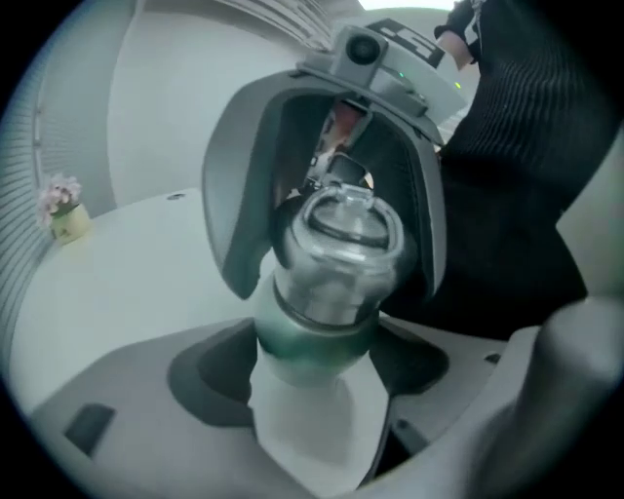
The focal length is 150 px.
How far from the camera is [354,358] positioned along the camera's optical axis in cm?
6.6

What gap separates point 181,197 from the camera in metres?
0.381

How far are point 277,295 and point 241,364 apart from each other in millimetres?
37

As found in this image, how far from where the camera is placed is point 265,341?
0.058m

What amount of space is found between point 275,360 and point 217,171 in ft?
0.275

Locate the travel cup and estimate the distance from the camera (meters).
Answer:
(314, 343), 0.049 meters

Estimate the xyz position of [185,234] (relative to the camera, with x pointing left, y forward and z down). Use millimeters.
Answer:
(259, 244, -29)

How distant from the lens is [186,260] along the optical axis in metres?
0.195

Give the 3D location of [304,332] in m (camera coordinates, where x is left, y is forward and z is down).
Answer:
(0.003, 0.048, 0.030)

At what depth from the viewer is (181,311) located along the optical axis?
13.3 centimetres

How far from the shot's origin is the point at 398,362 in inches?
1.74

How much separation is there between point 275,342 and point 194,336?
0.031 m

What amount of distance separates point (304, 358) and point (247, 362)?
2.8 centimetres

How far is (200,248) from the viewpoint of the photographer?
0.740ft

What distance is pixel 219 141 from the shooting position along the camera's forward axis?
1.84 inches
